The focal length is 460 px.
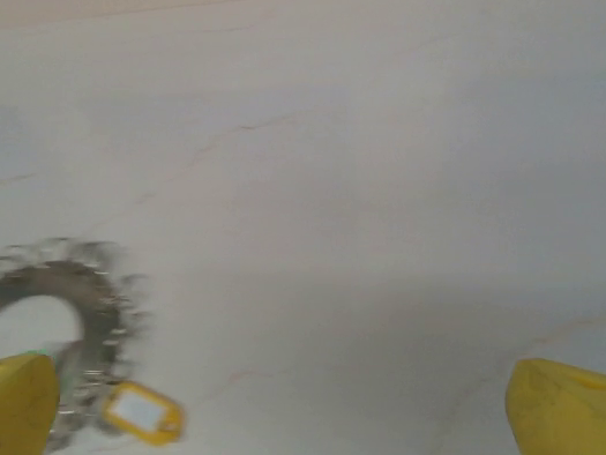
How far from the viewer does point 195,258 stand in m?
0.301

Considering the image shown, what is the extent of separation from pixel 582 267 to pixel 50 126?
44.5cm

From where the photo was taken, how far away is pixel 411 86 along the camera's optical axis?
377 mm

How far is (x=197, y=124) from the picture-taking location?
0.387m

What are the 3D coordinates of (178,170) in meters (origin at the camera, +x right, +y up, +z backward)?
(-0.099, 0.046, -0.355)

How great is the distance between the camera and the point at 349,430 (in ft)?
0.736

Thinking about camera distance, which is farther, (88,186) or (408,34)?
(408,34)

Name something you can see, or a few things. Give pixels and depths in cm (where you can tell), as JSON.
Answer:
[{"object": "yellow key", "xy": [142, 414], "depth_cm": 24.2}, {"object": "keyring", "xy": [32, 315]}]

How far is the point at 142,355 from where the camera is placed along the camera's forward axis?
10.33 inches

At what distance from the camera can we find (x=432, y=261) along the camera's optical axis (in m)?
0.275

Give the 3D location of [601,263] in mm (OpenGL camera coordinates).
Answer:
(165, -20, -260)

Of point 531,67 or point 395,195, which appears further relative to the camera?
point 531,67

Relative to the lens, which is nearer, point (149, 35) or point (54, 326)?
point (54, 326)

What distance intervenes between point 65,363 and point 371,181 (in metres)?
0.229

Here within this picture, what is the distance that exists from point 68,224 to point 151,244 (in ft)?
0.256

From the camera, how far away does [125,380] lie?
254 mm

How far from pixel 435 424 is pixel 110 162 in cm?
31.1

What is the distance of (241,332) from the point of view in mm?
264
